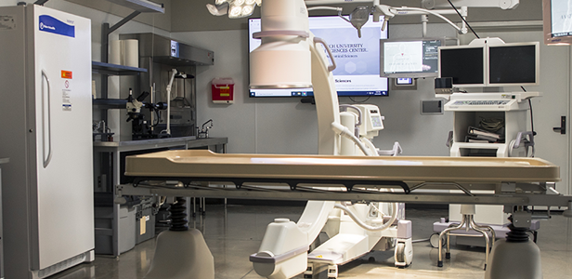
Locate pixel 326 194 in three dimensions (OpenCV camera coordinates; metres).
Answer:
(0.19, 0.26, 3.12)

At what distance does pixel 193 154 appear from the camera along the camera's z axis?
149 inches

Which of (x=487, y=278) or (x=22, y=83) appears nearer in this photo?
(x=487, y=278)

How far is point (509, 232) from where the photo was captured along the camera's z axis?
3270 millimetres

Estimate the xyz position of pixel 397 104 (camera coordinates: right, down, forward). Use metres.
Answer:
(1.32, -0.42, 7.93)

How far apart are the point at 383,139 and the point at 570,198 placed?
5053 millimetres

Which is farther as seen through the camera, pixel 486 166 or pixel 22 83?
pixel 22 83

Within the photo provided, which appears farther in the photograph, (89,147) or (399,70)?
(399,70)

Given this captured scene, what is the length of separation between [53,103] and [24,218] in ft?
2.60

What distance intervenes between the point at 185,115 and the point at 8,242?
3.62 metres

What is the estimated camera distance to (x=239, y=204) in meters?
8.25

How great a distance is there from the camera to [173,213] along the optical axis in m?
3.53

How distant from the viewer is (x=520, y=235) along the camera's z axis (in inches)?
128

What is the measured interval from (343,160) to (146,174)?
3.29 ft

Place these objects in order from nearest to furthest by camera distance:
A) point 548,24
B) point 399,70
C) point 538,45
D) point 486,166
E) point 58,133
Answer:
1. point 486,166
2. point 548,24
3. point 58,133
4. point 538,45
5. point 399,70

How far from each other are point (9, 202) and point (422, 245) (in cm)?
348

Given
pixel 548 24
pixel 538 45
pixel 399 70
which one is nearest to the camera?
pixel 548 24

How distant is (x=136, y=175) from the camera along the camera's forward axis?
128 inches

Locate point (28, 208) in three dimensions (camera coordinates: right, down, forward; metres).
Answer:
(-1.71, 0.46, 4.23)

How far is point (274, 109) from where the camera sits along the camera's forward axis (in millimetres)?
8161

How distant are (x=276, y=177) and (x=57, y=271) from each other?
226 cm

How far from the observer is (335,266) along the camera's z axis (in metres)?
4.48

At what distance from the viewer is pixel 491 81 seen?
227 inches
